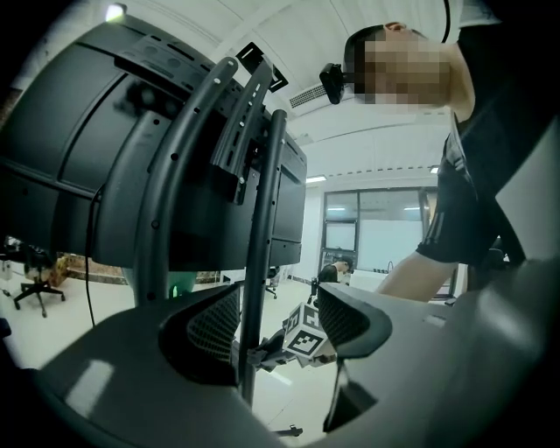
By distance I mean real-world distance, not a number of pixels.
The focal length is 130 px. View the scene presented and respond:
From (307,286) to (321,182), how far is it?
2.94 metres

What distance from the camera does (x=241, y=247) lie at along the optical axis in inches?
14.29

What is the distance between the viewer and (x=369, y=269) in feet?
9.37

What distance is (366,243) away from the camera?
3032mm

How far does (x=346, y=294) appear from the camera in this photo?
0.216 ft

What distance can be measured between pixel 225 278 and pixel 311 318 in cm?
292.1

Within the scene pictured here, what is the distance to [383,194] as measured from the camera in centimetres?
296.8

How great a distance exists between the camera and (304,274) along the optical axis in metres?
3.52

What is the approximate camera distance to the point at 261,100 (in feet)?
1.08

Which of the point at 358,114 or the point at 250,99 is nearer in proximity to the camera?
the point at 250,99

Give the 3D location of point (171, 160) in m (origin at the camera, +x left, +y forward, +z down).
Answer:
(0.143, 0.139, -0.081)

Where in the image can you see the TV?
[80,158]

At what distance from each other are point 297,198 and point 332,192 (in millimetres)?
3524

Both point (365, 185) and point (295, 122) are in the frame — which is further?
point (365, 185)

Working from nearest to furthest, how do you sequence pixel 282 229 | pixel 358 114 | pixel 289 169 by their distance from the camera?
pixel 289 169 → pixel 282 229 → pixel 358 114

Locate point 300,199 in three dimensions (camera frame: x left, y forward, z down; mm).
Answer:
(-110, 675, -116)

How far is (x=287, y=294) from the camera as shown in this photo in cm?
259.7

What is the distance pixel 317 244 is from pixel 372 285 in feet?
5.62
